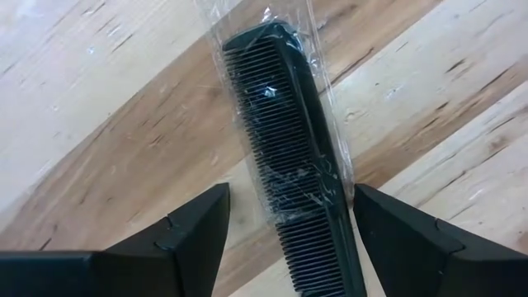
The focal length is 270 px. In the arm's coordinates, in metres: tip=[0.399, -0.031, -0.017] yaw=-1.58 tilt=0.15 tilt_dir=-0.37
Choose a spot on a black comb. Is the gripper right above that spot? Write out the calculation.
Black comb: pixel (266, 64)
Going straight down, the gripper lands at: (290, 197)
Gap right in the image ≈ -0.009 m
Gap up in the image ≈ 0.051 m
Image right, in the arm's axes = (cos(yaw), sin(yaw)) = (cos(-1.58), sin(-1.58)) = (-0.009, -1.000)
Image up, in the arm's axes = (-sin(yaw), cos(yaw)) = (1.000, -0.009)
Move = gap right × image right + gap up × image up = -0.009 × (-0.009, -1.000) + 0.051 × (1.000, -0.009) = (0.051, 0.009) m
Goal = tip + move = (0.399, -0.031) + (0.051, 0.009) = (0.450, -0.022) m
Distance to move = √(0.051² + 0.009²) = 0.052 m
Lined up (within 0.02 m)? 0.052 ≥ 0.02, so no
